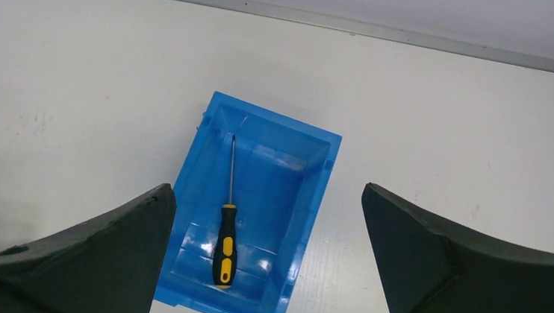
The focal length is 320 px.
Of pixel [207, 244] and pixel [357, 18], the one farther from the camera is pixel [357, 18].
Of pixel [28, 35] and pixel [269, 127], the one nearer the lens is pixel [269, 127].
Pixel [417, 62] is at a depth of 51 cm.
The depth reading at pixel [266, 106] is 48 cm.
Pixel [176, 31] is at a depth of 49 cm.
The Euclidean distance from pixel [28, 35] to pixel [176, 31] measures 22 cm.
